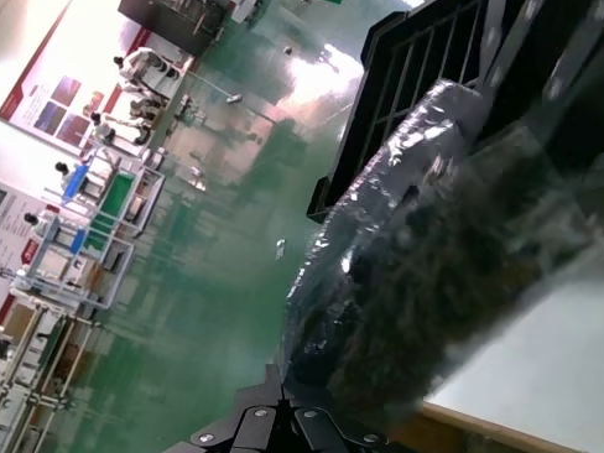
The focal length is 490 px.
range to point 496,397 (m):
0.52
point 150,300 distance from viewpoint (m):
4.83
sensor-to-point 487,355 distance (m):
0.54
